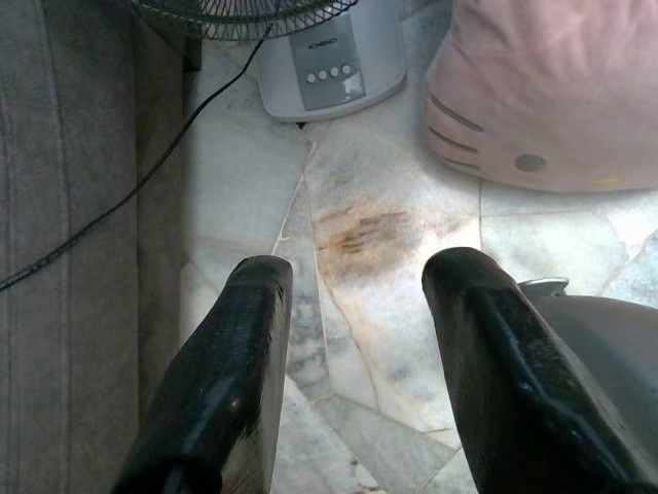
Depth to the surface at column 267, row 236, please. Answer in a sentence.

In this image, the depth of the surface at column 267, row 236 is roughly 66.6 centimetres.

Give me the range from the camera to the surface at column 166, row 151. Answer in a sentence.

The distance between the camera and the surface at column 166, row 151 comes out to 56.2 centimetres.

Which has more distance from the camera: the surface at column 269, row 31 or the surface at column 366, row 42? Answer in a sentence.

Comparing the surface at column 269, row 31 and the surface at column 366, row 42, the more distant object is the surface at column 366, row 42.

What depth does the camera see the surface at column 345, row 85 at? Answer in a sentence.

The camera is separated from the surface at column 345, row 85 by 60.0 centimetres.

